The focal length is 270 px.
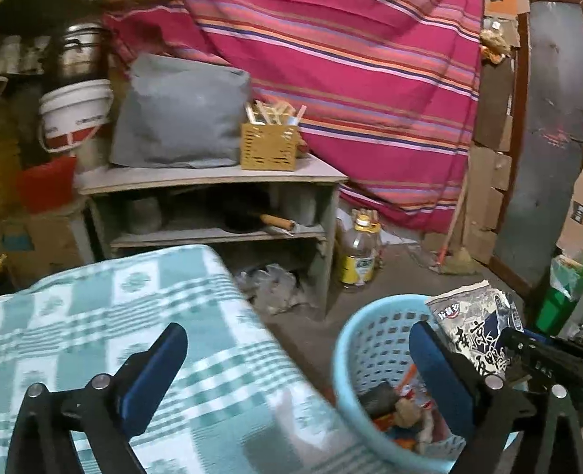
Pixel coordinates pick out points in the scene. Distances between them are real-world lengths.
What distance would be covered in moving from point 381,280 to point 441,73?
3.596 feet

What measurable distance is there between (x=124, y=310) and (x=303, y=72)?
3.247 ft

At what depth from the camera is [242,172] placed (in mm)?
725

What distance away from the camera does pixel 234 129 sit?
73.2 centimetres

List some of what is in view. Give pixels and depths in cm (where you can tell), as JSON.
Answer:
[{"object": "yellow slotted box", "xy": [270, 145], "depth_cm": 72.3}, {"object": "grey cushion", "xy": [182, 114], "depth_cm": 67.9}, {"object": "red striped fabric", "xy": [341, 79], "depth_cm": 96.5}, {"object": "grey wooden shelf", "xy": [208, 180], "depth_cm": 67.6}, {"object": "light blue perforated basket", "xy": [354, 357]}]

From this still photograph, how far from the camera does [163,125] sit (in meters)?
0.691

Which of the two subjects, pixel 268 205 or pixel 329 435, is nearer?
pixel 329 435

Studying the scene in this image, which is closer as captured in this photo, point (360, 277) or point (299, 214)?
point (299, 214)

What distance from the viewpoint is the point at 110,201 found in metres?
0.728

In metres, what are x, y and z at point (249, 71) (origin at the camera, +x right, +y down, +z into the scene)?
(-0.161, -0.623, 0.883)

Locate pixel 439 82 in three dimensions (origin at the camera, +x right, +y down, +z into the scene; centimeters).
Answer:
(72.1, -77.4, 104.3)

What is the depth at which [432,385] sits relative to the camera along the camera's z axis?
0.082 metres

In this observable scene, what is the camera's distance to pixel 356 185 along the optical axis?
1.228 metres

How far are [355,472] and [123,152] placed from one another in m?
1.012

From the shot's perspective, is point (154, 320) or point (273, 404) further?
point (154, 320)

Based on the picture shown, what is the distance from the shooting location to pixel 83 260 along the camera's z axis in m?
0.567

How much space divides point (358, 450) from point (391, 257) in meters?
1.392

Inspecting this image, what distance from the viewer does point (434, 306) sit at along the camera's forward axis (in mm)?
225
